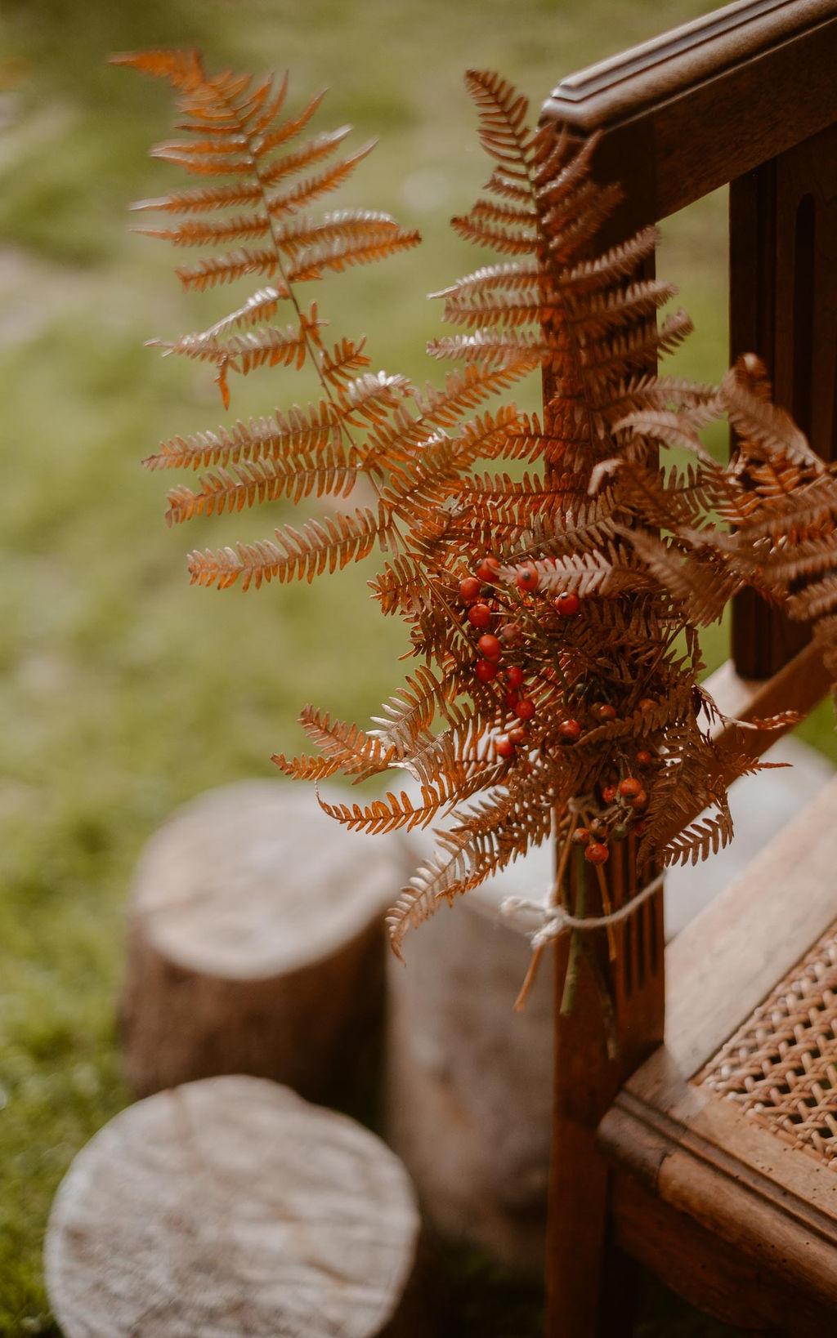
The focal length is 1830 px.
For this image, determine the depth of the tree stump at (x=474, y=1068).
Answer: 1.455 metres from the camera.
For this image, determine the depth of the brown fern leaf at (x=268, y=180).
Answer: 0.769 metres from the camera.
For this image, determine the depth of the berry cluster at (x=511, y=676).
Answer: 0.829 metres from the camera.
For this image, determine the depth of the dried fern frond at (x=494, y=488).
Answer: 0.826 metres from the camera.
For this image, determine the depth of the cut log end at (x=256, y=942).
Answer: 1.497 metres from the camera.
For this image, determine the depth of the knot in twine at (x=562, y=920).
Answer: 0.935 metres from the camera.
